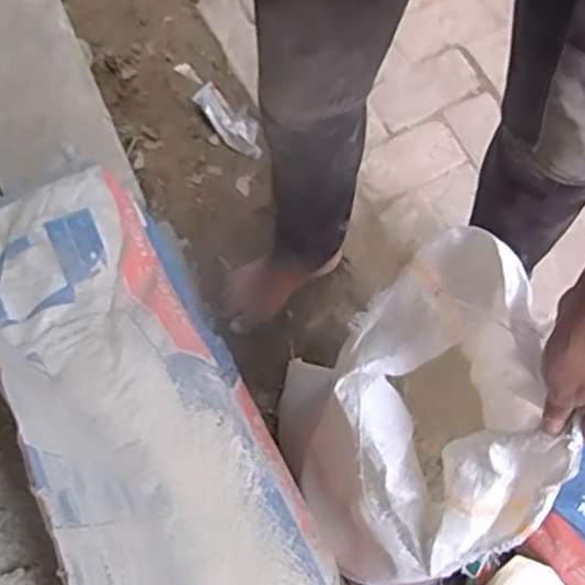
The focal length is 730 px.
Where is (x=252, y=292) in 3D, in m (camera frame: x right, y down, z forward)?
(-0.062, 0.000, 1.134)

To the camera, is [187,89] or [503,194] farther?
[187,89]

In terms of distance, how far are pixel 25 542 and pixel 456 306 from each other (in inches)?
18.11

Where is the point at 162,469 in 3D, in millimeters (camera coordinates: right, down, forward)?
(-128, 173, 710)

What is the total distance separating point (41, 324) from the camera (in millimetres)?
746

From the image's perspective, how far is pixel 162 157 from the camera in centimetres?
123.2

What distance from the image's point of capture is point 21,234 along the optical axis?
800 millimetres

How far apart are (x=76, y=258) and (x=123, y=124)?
52.6 centimetres

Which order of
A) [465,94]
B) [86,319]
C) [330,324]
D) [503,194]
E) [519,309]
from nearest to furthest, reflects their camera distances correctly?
[519,309], [86,319], [503,194], [330,324], [465,94]

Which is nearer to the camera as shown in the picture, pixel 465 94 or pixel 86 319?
pixel 86 319

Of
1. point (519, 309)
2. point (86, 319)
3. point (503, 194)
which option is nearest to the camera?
point (519, 309)

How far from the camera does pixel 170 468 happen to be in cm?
71.5

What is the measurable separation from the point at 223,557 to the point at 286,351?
46.0 cm

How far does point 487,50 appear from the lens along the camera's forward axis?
1.29 m

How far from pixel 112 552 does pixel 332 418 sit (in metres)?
0.52

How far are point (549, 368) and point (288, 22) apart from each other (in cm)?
39.4

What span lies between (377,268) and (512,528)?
60.6cm

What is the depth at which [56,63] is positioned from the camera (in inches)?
45.98

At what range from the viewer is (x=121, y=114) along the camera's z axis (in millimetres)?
1256

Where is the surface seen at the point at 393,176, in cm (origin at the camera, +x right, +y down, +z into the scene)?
(17.0, -19.6, 122.9)

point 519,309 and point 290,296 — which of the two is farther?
point 290,296

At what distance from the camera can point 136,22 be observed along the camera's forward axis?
1335 millimetres

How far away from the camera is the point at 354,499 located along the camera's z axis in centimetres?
89.4
